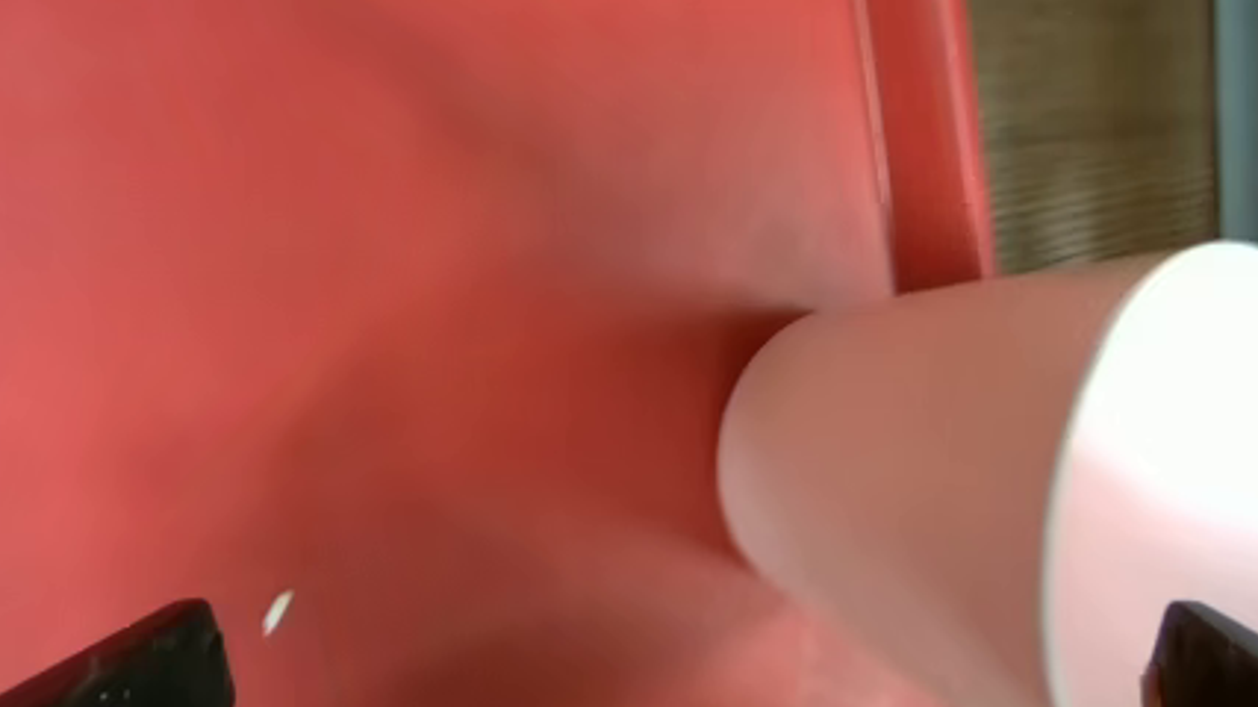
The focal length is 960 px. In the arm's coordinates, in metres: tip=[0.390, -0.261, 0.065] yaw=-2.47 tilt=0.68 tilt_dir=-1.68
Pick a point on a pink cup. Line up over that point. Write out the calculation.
Pink cup: pixel (1044, 452)
Going straight down, the gripper lands at: (470, 512)
Gap right in the image ≈ 0.041 m
Gap up in the image ≈ 0.017 m
Image right, in the arm's axes = (cos(yaw), sin(yaw)) = (cos(-2.47), sin(-2.47)) = (-0.783, -0.622)
Image up, in the arm's axes = (-sin(yaw), cos(yaw)) = (0.622, -0.783)
Move = gap right * image right + gap up * image up = 0.041 * (-0.783, -0.622) + 0.017 * (0.622, -0.783) = (-0.022, -0.039) m
New position = tip + move = (0.390, -0.261) + (-0.022, -0.039) = (0.368, -0.300) m
Distance to move = sqrt((-0.022)^2 + (-0.039)^2) = 0.045 m
Lined up to begin with (within 0.02 m)? 0.045 >= 0.02, so no
